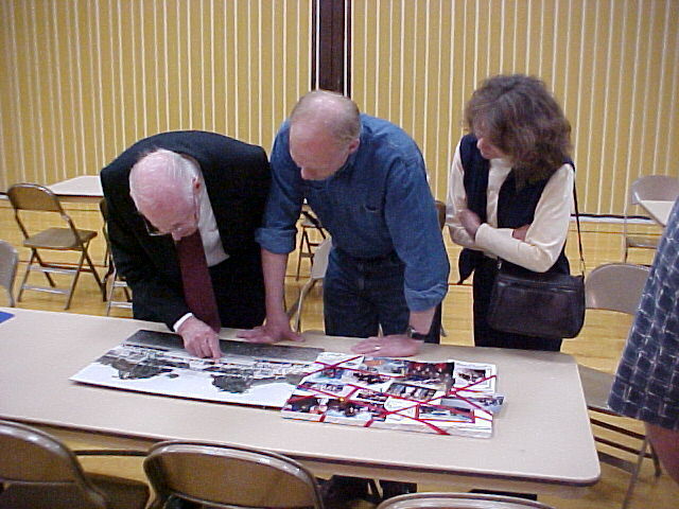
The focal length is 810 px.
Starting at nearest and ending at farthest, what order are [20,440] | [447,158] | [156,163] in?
1. [20,440]
2. [156,163]
3. [447,158]

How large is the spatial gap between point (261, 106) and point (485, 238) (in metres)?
5.96

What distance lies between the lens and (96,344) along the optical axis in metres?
2.27

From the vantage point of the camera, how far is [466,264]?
2611mm

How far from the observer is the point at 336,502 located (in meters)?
2.64

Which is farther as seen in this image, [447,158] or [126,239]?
[447,158]

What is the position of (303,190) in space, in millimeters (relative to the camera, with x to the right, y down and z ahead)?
(-104, -189, 2369)

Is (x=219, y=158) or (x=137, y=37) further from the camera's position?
(x=137, y=37)

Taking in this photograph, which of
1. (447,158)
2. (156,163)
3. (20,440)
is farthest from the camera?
(447,158)

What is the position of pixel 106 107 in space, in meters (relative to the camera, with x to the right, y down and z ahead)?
(-2.40, -1.52, 8.32)

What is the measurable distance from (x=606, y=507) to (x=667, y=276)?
1780 mm

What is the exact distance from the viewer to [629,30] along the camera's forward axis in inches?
281

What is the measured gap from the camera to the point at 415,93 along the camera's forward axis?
7.65 metres

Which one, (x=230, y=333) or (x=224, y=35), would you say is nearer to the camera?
(x=230, y=333)

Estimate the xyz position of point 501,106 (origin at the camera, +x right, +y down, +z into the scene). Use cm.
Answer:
(45, -41, 223)

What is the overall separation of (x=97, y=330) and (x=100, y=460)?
94 cm

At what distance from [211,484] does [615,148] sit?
6526 mm

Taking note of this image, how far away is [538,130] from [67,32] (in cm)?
712

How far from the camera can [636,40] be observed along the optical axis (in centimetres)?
715

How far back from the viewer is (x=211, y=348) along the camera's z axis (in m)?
2.16

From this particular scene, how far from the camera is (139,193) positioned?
80.5 inches

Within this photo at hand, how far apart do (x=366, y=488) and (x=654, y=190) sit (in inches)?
140

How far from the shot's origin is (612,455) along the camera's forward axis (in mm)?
3166
